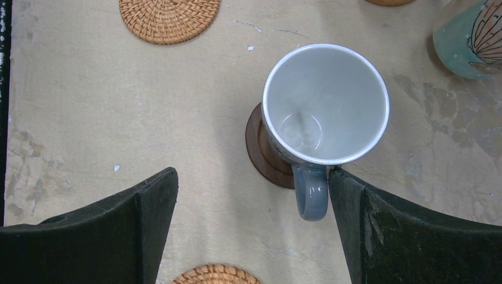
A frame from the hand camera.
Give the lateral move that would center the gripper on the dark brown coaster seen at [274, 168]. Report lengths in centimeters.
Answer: Right by 1.7 centimeters.
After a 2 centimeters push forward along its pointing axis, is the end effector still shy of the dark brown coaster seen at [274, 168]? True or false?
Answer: True.
